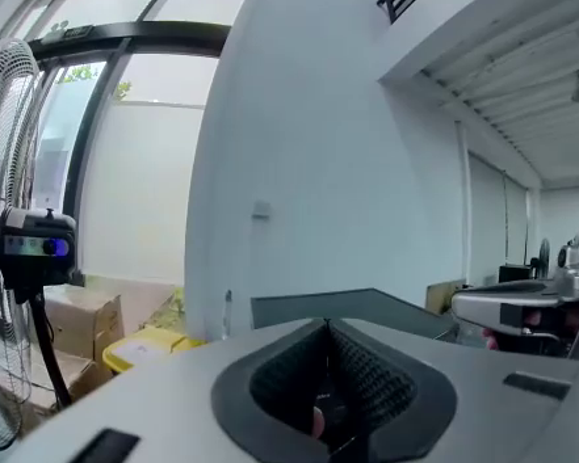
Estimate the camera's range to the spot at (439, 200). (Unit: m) 1.47m
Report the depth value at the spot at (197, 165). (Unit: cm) 104cm
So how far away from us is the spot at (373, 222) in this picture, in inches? 51in
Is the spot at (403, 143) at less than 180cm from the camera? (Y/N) Y
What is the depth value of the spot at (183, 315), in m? 1.19m
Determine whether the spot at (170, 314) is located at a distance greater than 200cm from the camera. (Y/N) N
